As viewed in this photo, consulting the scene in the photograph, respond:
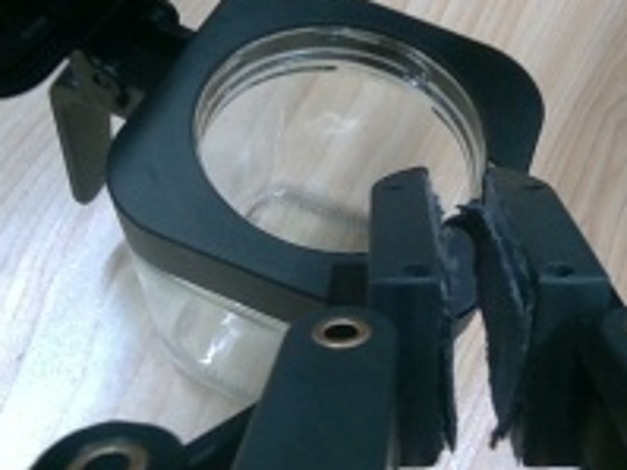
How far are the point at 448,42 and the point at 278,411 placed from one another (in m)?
0.100

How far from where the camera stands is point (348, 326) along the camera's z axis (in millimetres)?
78

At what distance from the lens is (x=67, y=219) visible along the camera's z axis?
0.217 metres

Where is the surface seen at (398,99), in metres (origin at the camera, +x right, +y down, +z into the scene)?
(0.019, -0.030, 0.152)

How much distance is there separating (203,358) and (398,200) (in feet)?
0.293

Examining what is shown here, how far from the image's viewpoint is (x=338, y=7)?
0.144m

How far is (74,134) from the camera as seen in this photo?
0.171 metres

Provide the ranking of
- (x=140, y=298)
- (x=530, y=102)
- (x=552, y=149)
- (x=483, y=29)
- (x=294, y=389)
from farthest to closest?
(x=483, y=29) → (x=552, y=149) → (x=140, y=298) → (x=530, y=102) → (x=294, y=389)

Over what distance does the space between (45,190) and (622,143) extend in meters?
0.200

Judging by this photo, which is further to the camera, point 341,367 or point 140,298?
point 140,298

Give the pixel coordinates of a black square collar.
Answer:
(212, 175)

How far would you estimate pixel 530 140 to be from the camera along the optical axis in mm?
128

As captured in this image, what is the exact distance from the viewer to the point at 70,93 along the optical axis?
157 mm

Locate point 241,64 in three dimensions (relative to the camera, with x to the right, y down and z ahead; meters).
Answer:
(-0.013, -0.033, 0.135)

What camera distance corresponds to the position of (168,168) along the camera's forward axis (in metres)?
0.123

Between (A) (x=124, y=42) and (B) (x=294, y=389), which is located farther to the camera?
(A) (x=124, y=42)

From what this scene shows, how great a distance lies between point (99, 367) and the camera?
0.193m

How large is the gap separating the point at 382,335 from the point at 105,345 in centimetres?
13.9
